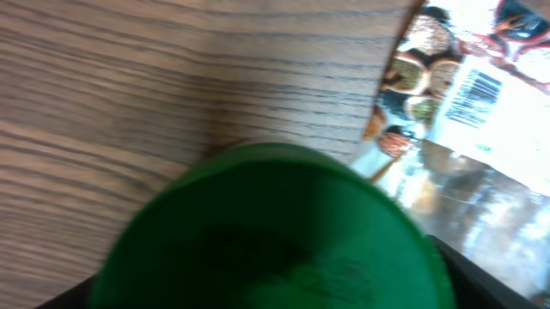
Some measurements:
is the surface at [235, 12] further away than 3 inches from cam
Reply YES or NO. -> YES
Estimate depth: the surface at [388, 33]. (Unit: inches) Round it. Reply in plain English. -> I'd estimate 5 inches.
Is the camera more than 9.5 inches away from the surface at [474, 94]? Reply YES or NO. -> NO
